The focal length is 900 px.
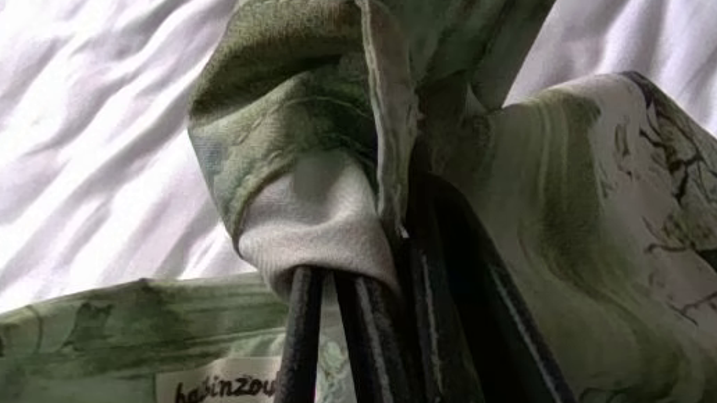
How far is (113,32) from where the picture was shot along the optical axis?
580 millimetres

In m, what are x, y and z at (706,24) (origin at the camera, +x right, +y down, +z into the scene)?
(0.168, -0.086, 0.443)

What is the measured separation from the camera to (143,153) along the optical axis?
535mm

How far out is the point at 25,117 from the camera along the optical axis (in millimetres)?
581

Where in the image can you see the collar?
(317, 214)

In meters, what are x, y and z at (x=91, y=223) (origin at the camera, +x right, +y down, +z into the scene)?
(-0.161, 0.013, 0.530)

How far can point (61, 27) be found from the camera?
599 millimetres

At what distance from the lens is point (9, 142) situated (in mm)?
578

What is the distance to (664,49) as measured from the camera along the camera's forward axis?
44.7 cm

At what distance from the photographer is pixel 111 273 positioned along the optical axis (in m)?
0.51

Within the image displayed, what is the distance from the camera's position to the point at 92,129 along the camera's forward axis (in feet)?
1.83
